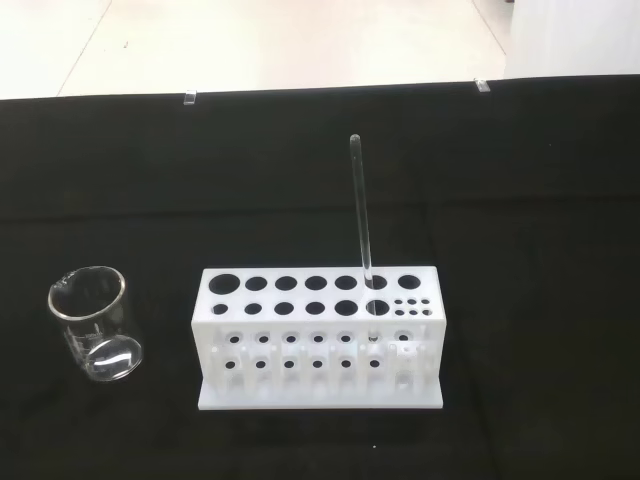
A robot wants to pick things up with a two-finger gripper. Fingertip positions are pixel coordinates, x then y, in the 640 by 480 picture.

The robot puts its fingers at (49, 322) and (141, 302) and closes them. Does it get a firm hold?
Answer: Yes

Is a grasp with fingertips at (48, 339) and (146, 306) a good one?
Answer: Yes

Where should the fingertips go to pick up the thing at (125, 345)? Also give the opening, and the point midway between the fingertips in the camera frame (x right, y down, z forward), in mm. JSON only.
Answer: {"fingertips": [[46, 331], [141, 294]], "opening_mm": 90, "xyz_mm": [-217, 68, 586]}

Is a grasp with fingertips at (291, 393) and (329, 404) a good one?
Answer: No

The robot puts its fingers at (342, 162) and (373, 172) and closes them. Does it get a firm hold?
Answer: Yes

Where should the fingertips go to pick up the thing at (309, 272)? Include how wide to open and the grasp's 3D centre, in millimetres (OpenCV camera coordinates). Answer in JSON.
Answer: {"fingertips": [[332, 172], [373, 180]], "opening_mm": 34, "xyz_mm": [24, -52, 488]}

